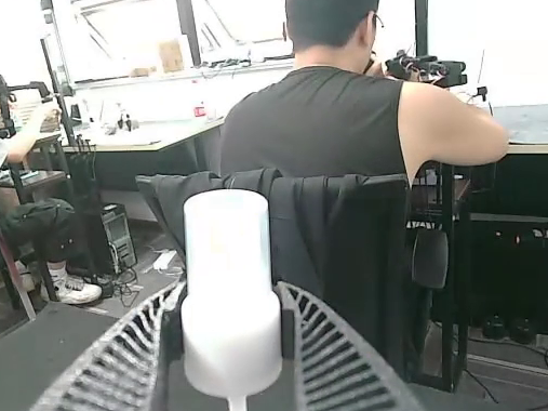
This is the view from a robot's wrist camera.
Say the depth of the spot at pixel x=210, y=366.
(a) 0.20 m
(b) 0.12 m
(b)

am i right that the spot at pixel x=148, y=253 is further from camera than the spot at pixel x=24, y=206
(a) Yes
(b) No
(a)

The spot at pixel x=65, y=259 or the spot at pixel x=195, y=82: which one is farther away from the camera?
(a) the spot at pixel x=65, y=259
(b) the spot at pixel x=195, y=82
(b)

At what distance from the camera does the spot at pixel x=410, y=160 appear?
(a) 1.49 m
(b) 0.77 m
(b)

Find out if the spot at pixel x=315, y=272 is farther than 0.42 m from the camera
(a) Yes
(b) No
(a)

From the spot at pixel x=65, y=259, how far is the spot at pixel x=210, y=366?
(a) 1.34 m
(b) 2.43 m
(b)

